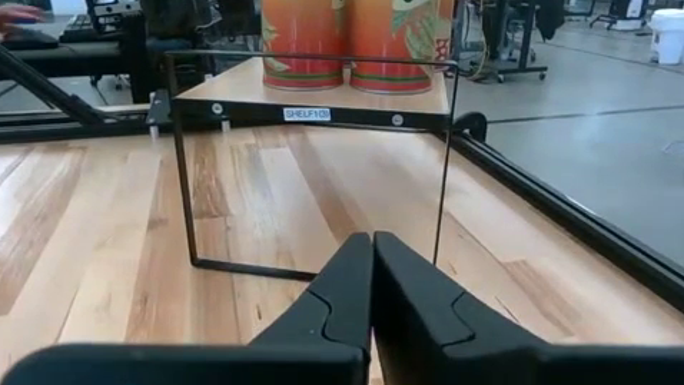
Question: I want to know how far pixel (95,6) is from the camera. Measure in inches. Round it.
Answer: About 20 inches.

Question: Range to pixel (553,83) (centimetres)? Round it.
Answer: I'd estimate 393 centimetres.

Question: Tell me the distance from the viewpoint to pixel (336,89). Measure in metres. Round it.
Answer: Roughly 0.36 metres from the viewpoint.

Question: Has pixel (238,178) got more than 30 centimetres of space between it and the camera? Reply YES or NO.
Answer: YES.

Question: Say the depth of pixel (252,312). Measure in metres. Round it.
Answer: Somewhere near 0.35 metres.

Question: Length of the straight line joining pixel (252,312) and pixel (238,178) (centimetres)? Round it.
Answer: It's about 24 centimetres.

